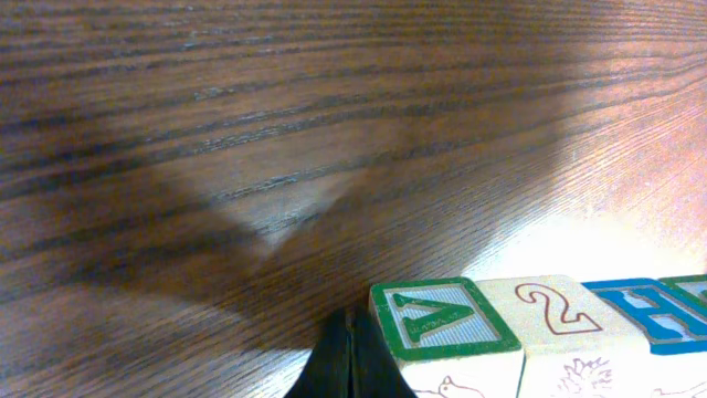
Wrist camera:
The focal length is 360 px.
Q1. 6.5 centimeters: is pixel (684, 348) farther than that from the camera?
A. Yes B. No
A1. A

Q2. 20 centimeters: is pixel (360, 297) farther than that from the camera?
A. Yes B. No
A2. B

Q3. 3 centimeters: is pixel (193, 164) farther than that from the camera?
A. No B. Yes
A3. B

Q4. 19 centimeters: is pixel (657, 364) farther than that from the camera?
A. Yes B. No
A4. B

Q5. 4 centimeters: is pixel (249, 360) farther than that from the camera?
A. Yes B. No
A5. A

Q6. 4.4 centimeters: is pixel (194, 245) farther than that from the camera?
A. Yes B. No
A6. A

